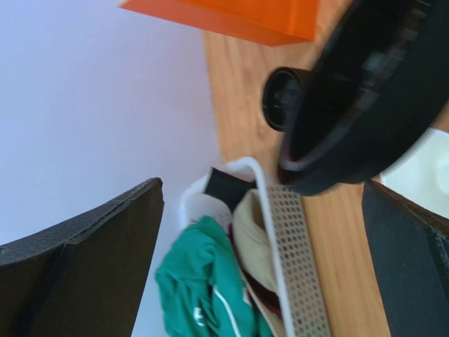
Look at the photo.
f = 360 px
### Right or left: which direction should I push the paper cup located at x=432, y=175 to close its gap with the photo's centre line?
left

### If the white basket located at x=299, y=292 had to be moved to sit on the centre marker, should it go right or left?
left

